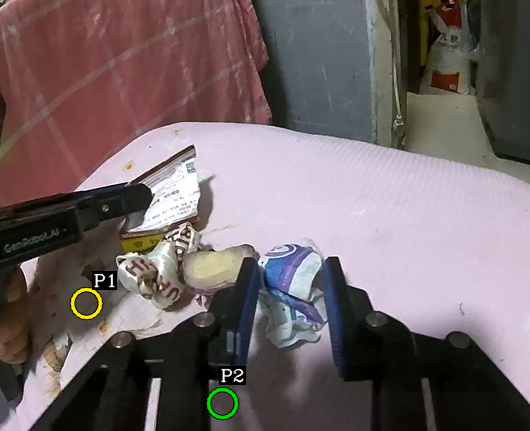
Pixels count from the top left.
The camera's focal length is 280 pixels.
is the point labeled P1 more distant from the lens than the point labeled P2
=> Yes.
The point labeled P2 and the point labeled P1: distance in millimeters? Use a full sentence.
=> The point labeled P2 and the point labeled P1 are 120 millimetres apart.
